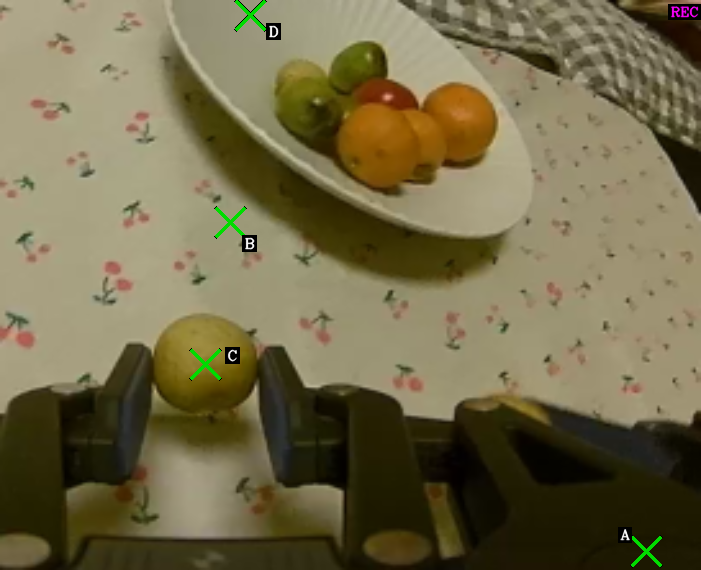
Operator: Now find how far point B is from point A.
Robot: 21.6 cm or so.
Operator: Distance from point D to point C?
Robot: roughly 23.5 cm
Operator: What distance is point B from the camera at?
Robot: 25.5 cm, roughly.
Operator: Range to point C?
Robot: 14.9 cm, roughly.
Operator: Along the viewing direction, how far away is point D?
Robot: Roughly 31.9 cm from the viewpoint.
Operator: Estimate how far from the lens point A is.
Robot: That's 6.4 cm.
